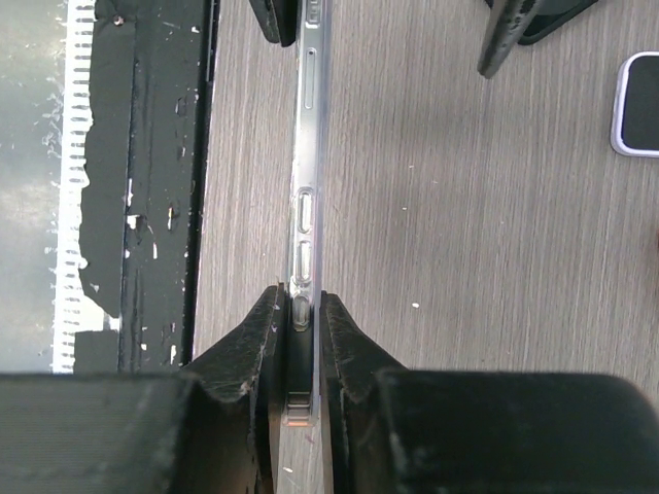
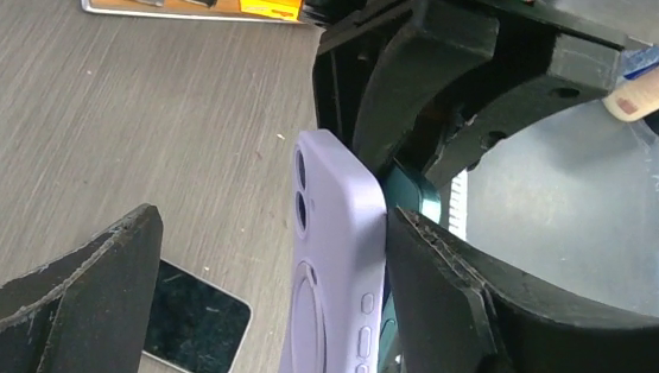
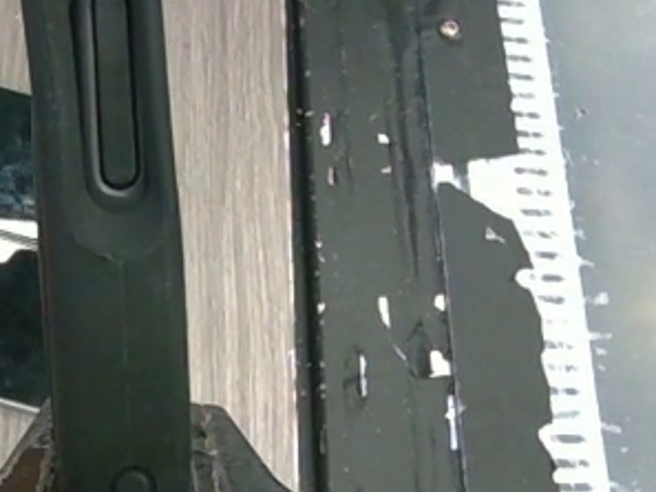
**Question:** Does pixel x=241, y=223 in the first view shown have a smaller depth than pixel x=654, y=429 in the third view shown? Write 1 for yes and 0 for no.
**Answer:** 1

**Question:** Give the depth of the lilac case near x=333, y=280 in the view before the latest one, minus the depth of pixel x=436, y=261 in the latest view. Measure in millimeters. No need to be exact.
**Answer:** -298

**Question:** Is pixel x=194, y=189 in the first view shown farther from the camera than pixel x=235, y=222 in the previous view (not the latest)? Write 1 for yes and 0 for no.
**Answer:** 0

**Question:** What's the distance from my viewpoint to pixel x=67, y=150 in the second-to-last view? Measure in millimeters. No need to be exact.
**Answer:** 421

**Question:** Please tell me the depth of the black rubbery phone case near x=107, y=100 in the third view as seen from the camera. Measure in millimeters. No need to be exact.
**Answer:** 78

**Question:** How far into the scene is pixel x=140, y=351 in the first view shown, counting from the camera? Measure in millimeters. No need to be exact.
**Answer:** 400

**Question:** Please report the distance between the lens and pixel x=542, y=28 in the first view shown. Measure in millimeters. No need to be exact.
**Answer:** 344

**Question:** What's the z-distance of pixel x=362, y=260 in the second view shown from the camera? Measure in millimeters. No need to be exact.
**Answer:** 152

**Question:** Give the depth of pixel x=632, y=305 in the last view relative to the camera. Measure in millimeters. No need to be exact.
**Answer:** 479

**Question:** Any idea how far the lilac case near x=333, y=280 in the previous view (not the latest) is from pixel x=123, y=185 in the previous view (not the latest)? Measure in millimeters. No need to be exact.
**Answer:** 324

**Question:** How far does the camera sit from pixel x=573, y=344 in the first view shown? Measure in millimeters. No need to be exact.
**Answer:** 364

